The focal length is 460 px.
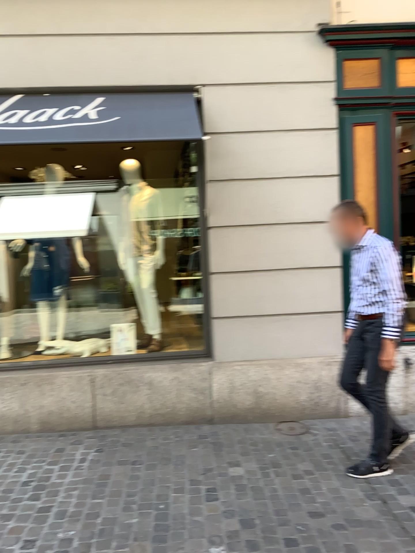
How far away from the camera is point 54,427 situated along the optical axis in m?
4.01

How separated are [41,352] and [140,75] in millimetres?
2700

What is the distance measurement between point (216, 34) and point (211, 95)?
51 cm

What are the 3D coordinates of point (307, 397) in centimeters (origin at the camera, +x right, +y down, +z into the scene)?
(89, 110, 416)

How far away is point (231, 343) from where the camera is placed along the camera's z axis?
414cm

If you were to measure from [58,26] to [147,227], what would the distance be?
186 centimetres

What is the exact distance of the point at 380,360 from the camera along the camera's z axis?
119 inches

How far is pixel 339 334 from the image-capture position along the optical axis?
4.22m

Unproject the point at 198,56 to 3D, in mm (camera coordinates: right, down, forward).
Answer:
(-82, -1878, 3969)

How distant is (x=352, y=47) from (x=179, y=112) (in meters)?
1.66

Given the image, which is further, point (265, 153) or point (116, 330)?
point (116, 330)

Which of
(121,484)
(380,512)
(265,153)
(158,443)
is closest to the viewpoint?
(380,512)

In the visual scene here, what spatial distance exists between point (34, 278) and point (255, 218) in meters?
2.20

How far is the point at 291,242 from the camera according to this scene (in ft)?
13.5

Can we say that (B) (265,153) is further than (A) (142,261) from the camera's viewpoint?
No

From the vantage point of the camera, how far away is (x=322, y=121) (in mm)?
4078

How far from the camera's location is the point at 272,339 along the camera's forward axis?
164 inches

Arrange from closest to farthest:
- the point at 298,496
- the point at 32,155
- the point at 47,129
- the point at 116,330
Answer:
the point at 298,496 < the point at 47,129 < the point at 116,330 < the point at 32,155

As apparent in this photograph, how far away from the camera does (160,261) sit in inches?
174

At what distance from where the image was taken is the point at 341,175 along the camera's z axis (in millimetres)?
4137

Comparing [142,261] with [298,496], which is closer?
[298,496]

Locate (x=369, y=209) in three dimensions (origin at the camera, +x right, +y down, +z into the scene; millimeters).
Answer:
(1446, -586, 4148)

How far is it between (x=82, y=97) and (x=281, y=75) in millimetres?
1719
